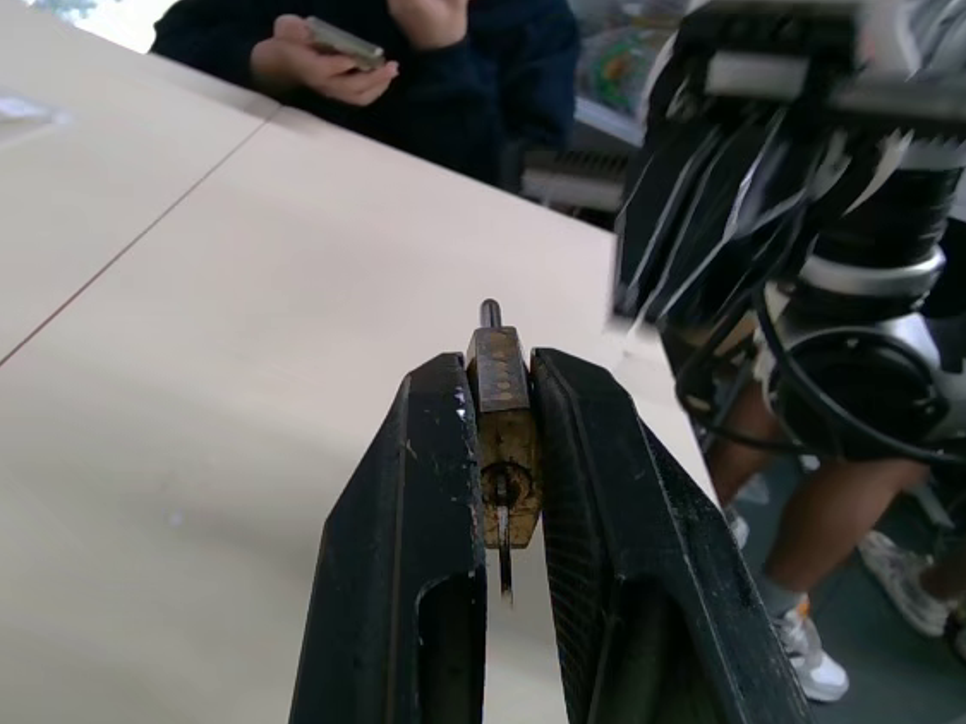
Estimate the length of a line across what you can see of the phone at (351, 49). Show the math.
Physical size ≈ 7.3 cm
Endpoints: (310, 30), (383, 64)
Size in the image = sqrt((383 - 310)^2 + (64 - 30)^2) = 81 px
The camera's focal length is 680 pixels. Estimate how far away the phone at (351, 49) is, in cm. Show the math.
Depth = focal length * physical size / size in the image = 680 * 7.3 / 81 = 61.3 cm
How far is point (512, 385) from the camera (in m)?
0.091
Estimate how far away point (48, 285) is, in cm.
33.2
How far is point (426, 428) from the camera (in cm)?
7.4
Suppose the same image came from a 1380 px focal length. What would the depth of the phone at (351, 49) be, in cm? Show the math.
Depth = focal length * physical size / size in the image = 1380 * 7.3 / 81 = 124.4 cm
